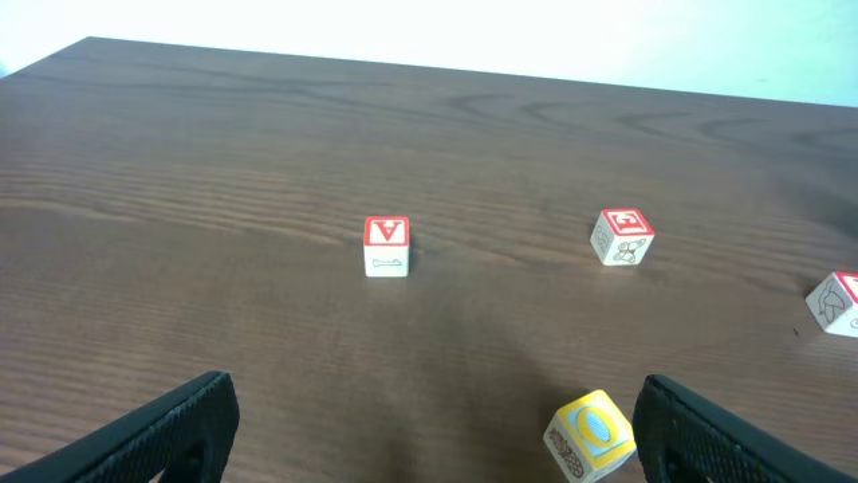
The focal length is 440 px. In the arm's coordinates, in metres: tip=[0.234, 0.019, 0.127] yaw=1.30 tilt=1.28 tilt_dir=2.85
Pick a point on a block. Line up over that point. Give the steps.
Block: pixel (587, 436)
Where the gripper would land: below the picture
Error right in the picture ≈ 0.080 m
Error up in the picture ≈ 0.040 m
Picture right, in the arm's axes = (cos(yaw), sin(yaw)) = (cos(1.30), sin(1.30)) = (0.267, 0.964)
Picture up, in the arm's axes = (-sin(yaw), cos(yaw)) = (-0.964, 0.267)
Move = error right × picture right + error up × picture up = 0.080 × (0.267, 0.964) + 0.040 × (-0.964, 0.267) = (-0.017, 0.088) m
Goal = tip + move = (0.234, 0.019) + (-0.017, 0.088) = (0.217, 0.107) m
Distance to move = √((-0.017)² + 0.088²) = 0.090 m
Lined up to begin with (within 0.02 m)? 0.090 ≥ 0.02, so no
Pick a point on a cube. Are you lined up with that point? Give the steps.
Cube: pixel (385, 230)
Where the gripper would land: below the picture
Error right in the picture ≈ -0.025 m
Error up in the picture ≈ 0.178 m
Picture right, in the arm's axes = (cos(yaw), sin(yaw)) = (cos(1.30), sin(1.30)) = (0.267, 0.964)
Picture up, in the arm's axes = (-sin(yaw), cos(yaw)) = (-0.964, 0.267)
Move = error right × picture right + error up × picture up = -0.025 × (0.267, 0.964) + 0.178 × (-0.964, 0.267) = (-0.178, 0.023) m
Goal = tip + move = (0.234, 0.019) + (-0.178, 0.023) = (0.056, 0.042) m
Distance to move = √((-0.178)² + 0.023²) = 0.179 m
Lined up (within 0.02 m)? 0.179 ≥ 0.02, so no
